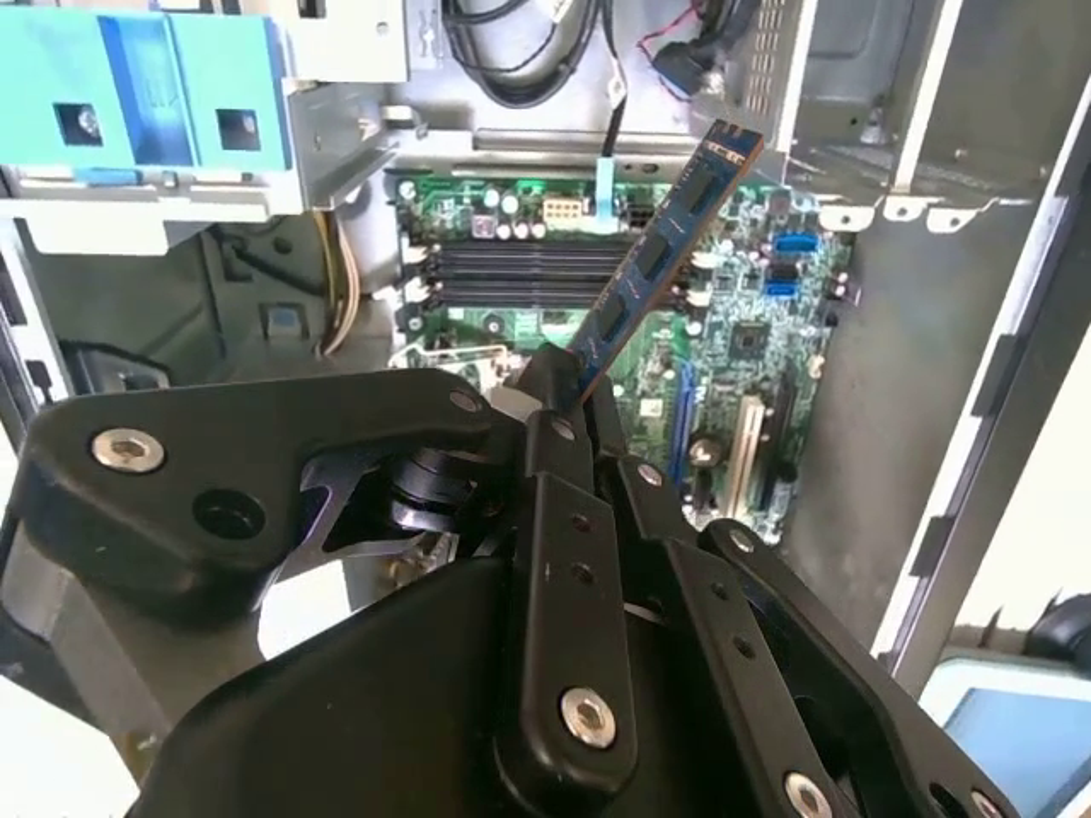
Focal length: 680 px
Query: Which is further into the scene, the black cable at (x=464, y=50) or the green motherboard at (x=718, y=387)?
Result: The green motherboard.
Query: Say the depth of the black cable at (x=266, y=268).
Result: 36.8 cm.
